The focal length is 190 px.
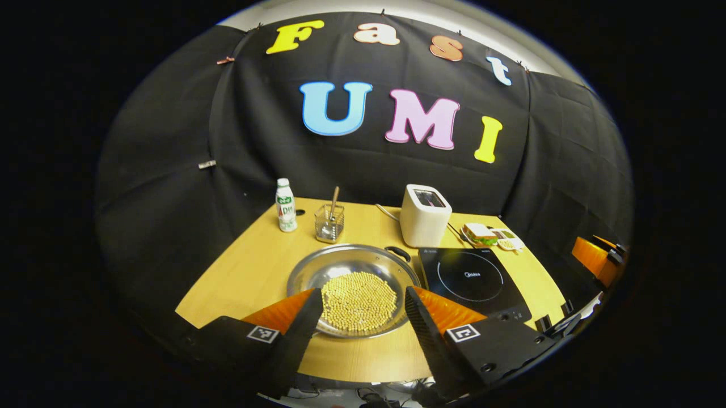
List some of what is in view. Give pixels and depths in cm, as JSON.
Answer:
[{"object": "black induction cooktop", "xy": [473, 279], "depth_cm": 36.1}, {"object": "utensil", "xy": [334, 199], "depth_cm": 61.4}, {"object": "white toaster", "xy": [425, 215], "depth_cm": 51.7}, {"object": "shallow steel pot", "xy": [355, 266], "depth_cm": 44.2}, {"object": "small bottle", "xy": [285, 205], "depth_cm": 54.7}, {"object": "sandwich plate", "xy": [479, 234], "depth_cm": 56.8}]

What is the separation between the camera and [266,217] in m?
0.66

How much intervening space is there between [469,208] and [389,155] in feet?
2.01

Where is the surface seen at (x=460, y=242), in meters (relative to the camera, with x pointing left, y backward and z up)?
(-0.342, -0.604, -0.141)

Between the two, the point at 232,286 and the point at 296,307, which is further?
the point at 232,286

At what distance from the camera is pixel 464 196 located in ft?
3.13

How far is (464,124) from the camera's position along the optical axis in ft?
2.45

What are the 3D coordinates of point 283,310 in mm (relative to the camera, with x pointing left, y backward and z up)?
(59, -99, -81)

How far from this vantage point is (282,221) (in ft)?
1.87

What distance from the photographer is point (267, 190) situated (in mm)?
859

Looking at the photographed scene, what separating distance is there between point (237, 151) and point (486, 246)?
48.29 inches

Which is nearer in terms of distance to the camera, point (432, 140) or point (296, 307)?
point (296, 307)

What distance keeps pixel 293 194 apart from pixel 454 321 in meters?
0.92

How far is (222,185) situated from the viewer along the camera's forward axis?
725 millimetres

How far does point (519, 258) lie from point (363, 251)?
0.62 meters

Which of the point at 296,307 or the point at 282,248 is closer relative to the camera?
the point at 296,307

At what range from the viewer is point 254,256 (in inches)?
17.37

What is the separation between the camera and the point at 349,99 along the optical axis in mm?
695
